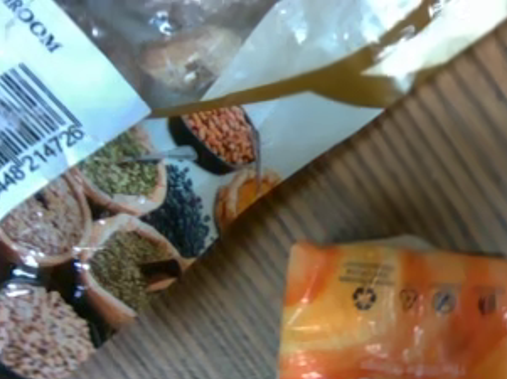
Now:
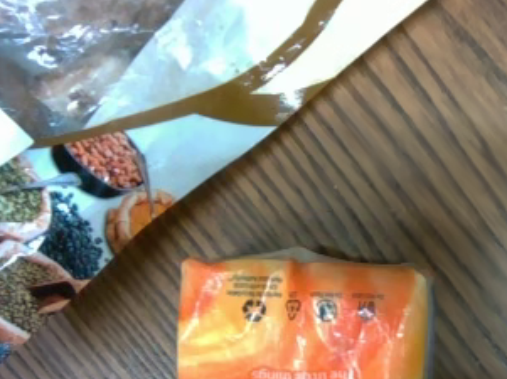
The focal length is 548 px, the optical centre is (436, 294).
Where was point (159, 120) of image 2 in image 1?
[274, 96]
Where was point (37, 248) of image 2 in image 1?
[151, 223]
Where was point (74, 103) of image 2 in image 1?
[192, 73]
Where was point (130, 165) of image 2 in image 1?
[244, 142]
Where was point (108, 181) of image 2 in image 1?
[223, 156]
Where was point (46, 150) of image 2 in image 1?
[163, 121]
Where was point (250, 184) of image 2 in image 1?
[346, 169]
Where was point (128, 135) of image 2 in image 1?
[245, 110]
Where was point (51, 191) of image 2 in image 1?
[167, 164]
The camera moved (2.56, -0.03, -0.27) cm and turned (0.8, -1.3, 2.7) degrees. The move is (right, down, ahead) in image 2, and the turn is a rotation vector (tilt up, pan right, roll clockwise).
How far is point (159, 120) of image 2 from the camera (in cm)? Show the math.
Same point in image 1: (274, 96)
Lens distortion: small
Without the rotation = (274, 96) rotated by (-0.8, 1.3, -2.7) degrees = (279, 113)
Disparity in x = 279 - 159 = 120 px
Pixels from centre = 279 - 436 = -157 px
Depth = (focal length * move right - pixels from centre * move ahead) / disparity = (548 * 2.56 - (-157) * (-0.27)) / 120 = (1402.88 - 42.39) / 120 = 1360.49 / 120 = 11.3 cm
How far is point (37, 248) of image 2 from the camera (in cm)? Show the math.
Same point in image 1: (151, 223)
Lens distortion: small
Without the rotation = (151, 223) rotated by (-0.8, 1.3, -2.7) degrees = (164, 245)
Disparity in x = 164 - 37 = 127 px
Pixels from centre = 164 - 436 = -272 px
Depth = (focal length * move right - pixels from centre * move ahead) / disparity = (548 * 2.56 - (-272) * (-0.27)) / 127 = (1402.88 - 73.44) / 127 = 1329.44 / 127 = 10.5 cm
